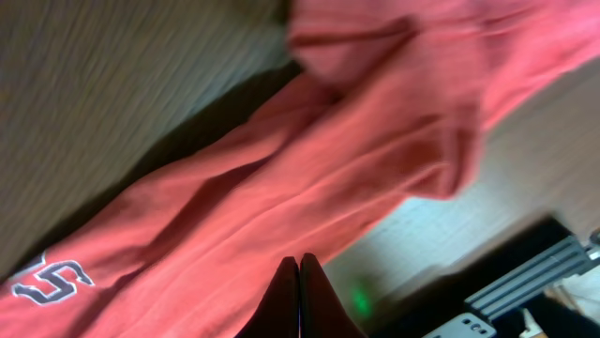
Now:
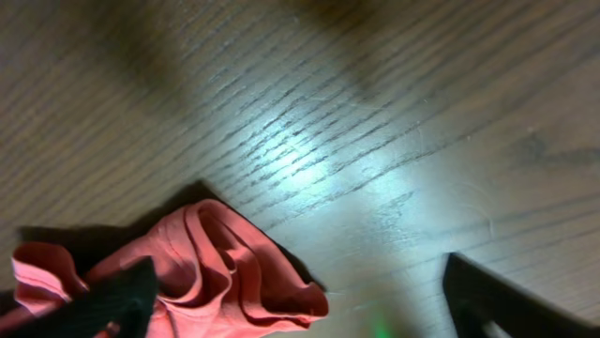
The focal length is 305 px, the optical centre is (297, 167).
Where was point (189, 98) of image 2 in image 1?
[97, 150]
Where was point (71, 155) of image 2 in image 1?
[29, 211]
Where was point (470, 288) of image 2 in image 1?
on the gripper
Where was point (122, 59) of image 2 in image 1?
[39, 137]
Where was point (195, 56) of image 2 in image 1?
[88, 122]
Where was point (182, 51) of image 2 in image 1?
[78, 120]
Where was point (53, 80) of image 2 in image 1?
out of view
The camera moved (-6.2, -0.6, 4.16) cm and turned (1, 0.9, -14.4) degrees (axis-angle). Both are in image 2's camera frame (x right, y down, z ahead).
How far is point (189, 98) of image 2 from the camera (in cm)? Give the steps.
In image 1: (97, 150)
Lens distortion: small
With the camera's turn undone = (97, 150) rotated by (-1, -0.9, 14.4) degrees = (101, 105)
Parallax in x = 101 - 189 = -88 px
Pixels from centre = 101 - 297 = -196 px
Depth = (focal length * move right - pixels from centre * move ahead) / parallax = (305 * (-6.2) - (-196) * 4.16) / (-88) = (-1891 - (-815.36)) / (-88) = -1075.64 / (-88) = 12.2 cm
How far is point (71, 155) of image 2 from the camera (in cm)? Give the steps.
In image 1: (29, 211)
Lens distortion: small
With the camera's turn undone = (29, 211) rotated by (-1, -0.9, 14.4) degrees = (17, 147)
Parallax in x = 17 - 71 = -54 px
Pixels from centre = 17 - 297 = -280 px
Depth = (focal length * move right - pixels from centre * move ahead) / parallax = (305 * (-6.2) - (-280) * 4.16) / (-54) = (-1891 - (-1164.8)) / (-54) = -726.2 / (-54) = 13.4 cm
